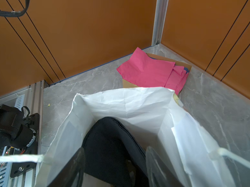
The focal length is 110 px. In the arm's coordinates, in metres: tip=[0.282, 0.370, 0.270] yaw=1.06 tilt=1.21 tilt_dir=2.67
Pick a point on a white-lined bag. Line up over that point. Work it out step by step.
White-lined bag: pixel (131, 104)
Where the gripper would land: (127, 183)
Offset right in the picture ≈ 0.018 m
Offset up in the picture ≈ 0.055 m
Picture right, in the arm's axes = (cos(yaw), sin(yaw)) = (cos(1.06), sin(1.06)) = (0.489, 0.872)
Picture up, in the arm's axes = (-sin(yaw), cos(yaw)) = (-0.872, 0.489)
Move = offset right × picture right + offset up × picture up = 0.018 × (0.489, 0.872) + 0.055 × (-0.872, 0.489) = (-0.039, 0.043) m
New position = tip + move = (0.282, 0.370) + (-0.039, 0.043) = (0.243, 0.413) m
Length of the move = √((-0.039)² + 0.043²) = 0.058 m
Lined up already (within 0.02 m)? 0.058 ≥ 0.02, so no
